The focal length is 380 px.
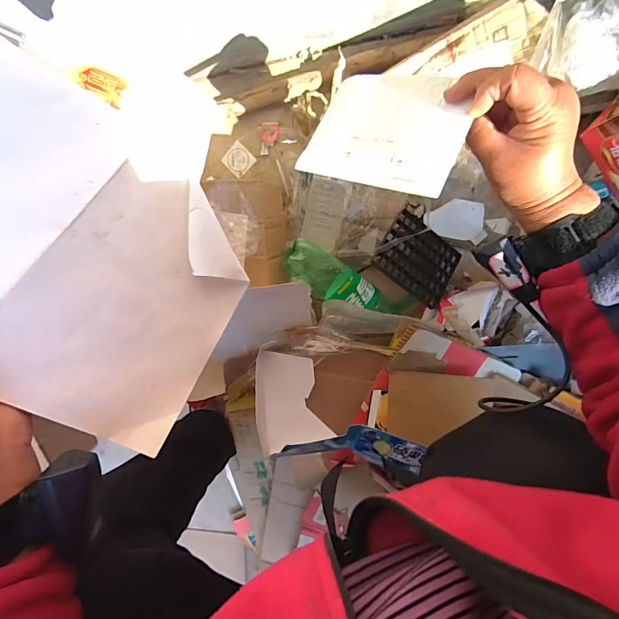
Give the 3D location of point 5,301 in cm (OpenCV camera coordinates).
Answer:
(-21.8, -0.6, 27.3)

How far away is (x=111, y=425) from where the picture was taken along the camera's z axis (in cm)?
30.1

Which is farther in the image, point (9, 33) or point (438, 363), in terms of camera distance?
point (438, 363)

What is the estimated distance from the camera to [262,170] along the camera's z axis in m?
0.663

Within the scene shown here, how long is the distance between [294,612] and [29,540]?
7.78 inches

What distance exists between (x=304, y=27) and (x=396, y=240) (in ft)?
1.178

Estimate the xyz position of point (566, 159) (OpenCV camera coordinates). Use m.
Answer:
(0.201, -0.118, 0.298)

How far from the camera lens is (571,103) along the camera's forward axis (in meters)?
0.275

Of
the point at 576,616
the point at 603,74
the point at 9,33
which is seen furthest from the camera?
the point at 603,74

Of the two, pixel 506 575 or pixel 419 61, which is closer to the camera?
pixel 506 575

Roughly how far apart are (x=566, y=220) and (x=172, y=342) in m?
0.335

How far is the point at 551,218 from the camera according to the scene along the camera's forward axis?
30.8 cm

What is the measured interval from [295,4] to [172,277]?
508 millimetres

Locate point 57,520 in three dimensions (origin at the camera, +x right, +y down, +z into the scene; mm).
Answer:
(-174, 146, 262)

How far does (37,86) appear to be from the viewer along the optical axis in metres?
0.281

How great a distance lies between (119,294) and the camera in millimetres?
301

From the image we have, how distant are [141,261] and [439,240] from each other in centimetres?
48.7

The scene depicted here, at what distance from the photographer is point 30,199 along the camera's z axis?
28.1cm

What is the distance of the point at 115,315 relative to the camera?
30.0cm

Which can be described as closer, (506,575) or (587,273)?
(506,575)

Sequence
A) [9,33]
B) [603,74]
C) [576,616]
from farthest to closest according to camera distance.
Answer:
1. [603,74]
2. [9,33]
3. [576,616]

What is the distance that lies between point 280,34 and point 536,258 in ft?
1.731

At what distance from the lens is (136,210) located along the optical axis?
0.304 metres
